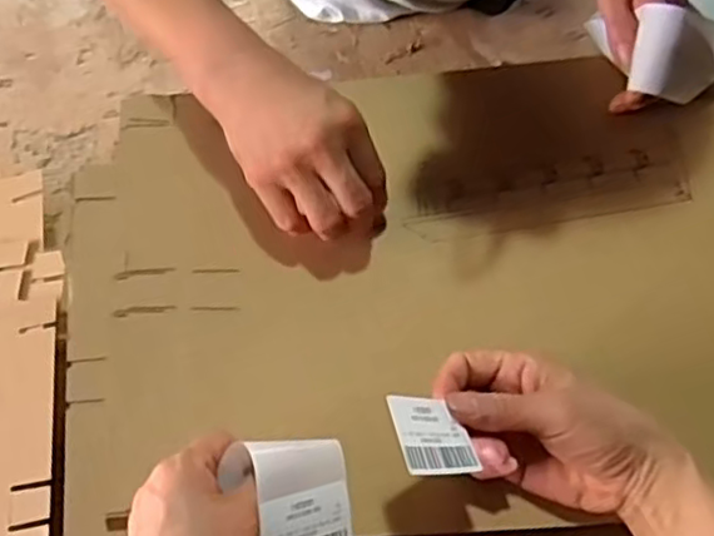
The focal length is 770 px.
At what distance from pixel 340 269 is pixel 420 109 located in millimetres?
145

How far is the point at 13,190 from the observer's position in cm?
69.1

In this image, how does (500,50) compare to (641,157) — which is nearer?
(641,157)

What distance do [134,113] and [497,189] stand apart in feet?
0.901

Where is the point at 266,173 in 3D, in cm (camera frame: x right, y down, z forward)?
(-5.6, -5.9, 47.5)

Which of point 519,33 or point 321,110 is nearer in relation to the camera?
point 321,110

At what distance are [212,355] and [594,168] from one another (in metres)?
0.300

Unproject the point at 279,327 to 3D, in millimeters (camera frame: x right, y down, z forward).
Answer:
(-50, 39, 508)

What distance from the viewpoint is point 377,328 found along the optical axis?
0.513 m

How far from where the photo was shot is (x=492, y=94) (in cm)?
58.1

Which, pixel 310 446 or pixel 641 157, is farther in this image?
pixel 641 157

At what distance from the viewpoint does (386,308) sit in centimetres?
51.6

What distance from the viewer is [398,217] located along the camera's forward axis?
1.792 feet

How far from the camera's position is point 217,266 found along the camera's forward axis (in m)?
0.518

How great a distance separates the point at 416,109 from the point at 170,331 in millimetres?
243

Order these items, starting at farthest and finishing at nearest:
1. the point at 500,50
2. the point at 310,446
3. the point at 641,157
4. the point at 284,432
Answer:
1. the point at 500,50
2. the point at 641,157
3. the point at 284,432
4. the point at 310,446

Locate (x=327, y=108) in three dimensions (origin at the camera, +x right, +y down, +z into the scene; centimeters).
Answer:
(-1.8, -9.9, 47.3)

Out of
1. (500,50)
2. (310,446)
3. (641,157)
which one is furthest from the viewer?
(500,50)

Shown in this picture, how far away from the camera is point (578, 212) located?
21.52 inches

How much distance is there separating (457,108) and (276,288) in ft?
0.643

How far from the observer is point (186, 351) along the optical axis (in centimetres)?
49.1

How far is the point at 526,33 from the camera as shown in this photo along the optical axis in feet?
2.795

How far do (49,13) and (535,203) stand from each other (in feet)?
2.096
